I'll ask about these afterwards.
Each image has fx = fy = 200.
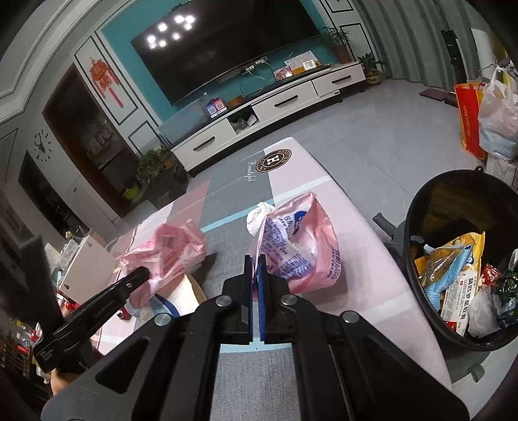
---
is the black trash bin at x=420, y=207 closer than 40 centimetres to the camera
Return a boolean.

true

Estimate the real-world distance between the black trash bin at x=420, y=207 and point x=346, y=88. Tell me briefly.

Estimated: 200.5 centimetres.

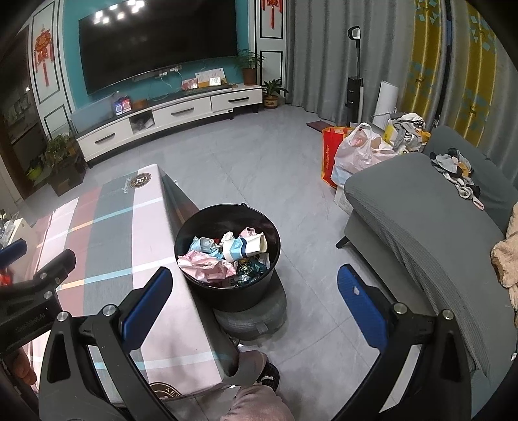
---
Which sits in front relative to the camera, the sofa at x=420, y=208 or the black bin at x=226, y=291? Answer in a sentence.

The black bin is the nearer one.

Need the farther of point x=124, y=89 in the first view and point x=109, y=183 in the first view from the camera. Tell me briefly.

Probably point x=109, y=183 in the first view.

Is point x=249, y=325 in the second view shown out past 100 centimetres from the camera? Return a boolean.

false

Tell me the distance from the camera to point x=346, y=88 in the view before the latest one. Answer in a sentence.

The camera is 157.9 centimetres from point x=346, y=88 in the view before the latest one.

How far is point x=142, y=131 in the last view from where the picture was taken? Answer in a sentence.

It's 159.2 centimetres away.

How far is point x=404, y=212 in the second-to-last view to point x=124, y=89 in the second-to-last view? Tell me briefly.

About 245.5 centimetres, straight-line.

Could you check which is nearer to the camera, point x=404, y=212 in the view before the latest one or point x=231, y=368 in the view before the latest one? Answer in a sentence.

That's point x=231, y=368 in the view before the latest one.

